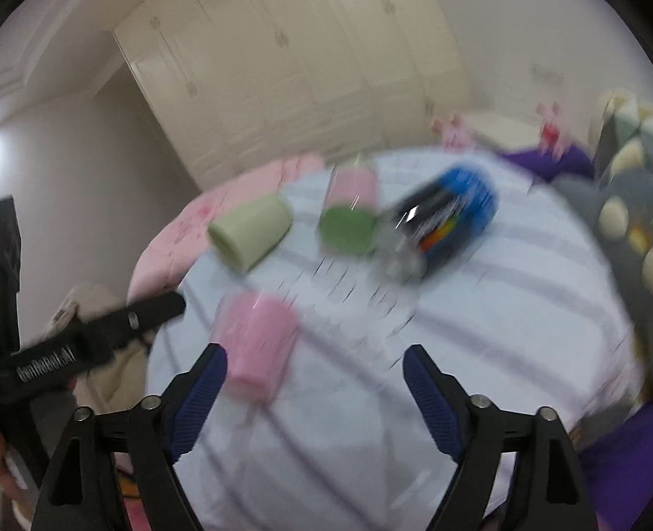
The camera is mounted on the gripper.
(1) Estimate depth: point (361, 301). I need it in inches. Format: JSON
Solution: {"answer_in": 8.8}
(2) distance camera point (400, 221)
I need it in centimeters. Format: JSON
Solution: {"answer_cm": 18.9}
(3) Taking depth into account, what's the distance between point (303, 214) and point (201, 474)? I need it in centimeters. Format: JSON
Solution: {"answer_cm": 35.1}
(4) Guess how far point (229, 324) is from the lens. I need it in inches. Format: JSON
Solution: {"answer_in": 7.2}
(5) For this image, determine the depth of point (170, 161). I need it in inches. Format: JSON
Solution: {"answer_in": 119.2}
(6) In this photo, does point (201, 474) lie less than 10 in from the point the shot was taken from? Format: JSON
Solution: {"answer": true}
